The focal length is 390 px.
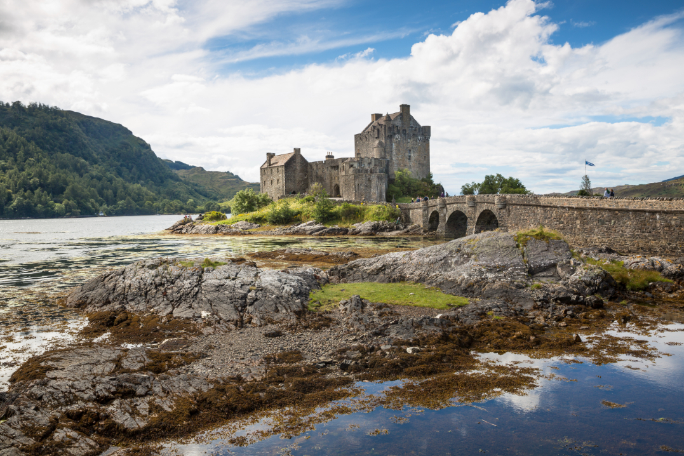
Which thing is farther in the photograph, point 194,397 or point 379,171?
point 379,171

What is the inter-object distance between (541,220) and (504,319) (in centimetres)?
2254

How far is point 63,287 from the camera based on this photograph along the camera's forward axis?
878 inches

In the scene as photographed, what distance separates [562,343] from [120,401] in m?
12.2

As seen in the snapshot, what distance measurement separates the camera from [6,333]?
1441 centimetres

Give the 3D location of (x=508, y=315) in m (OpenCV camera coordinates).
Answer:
(6.22, 3.27, 14.76)

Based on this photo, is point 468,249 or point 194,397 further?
point 468,249

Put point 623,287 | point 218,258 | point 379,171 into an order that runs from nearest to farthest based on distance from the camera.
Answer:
point 623,287
point 218,258
point 379,171

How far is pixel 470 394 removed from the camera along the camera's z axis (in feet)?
30.6

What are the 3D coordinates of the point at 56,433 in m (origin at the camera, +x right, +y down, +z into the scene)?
(-5.27, 3.79, 7.27)

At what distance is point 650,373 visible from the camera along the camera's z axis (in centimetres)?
1031

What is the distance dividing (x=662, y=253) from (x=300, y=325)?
23.4 metres

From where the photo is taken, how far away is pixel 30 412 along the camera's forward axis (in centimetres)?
768

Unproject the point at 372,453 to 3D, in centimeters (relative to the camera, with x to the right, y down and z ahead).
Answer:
(56, 414, 723)

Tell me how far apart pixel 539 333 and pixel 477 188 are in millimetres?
60633

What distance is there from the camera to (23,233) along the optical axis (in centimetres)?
7556

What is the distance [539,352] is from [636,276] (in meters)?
11.4

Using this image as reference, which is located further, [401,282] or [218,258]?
[218,258]

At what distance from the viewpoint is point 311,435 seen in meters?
7.73

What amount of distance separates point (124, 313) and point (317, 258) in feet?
54.8

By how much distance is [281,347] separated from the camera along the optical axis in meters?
12.1

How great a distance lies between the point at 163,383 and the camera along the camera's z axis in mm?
9258

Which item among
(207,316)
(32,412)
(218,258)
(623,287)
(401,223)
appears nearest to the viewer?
(32,412)
